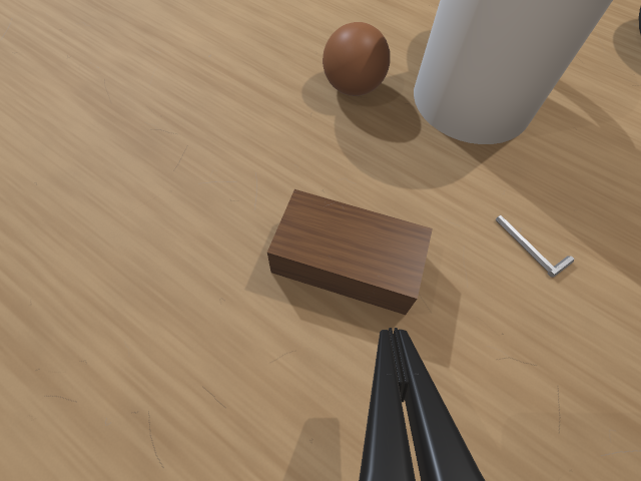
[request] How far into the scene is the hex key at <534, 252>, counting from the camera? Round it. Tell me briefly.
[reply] Roughly 20 centimeters from the viewpoint.
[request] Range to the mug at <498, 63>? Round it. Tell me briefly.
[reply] About 19 centimeters.
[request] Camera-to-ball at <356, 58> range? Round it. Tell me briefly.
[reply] 22 centimeters.
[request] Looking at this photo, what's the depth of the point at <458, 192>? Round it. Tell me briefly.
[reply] Depth: 22 centimeters.
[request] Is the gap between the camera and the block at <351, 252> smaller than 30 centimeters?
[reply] yep
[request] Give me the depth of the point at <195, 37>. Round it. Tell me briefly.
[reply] Roughly 27 centimeters.
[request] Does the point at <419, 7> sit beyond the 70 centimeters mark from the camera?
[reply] nope
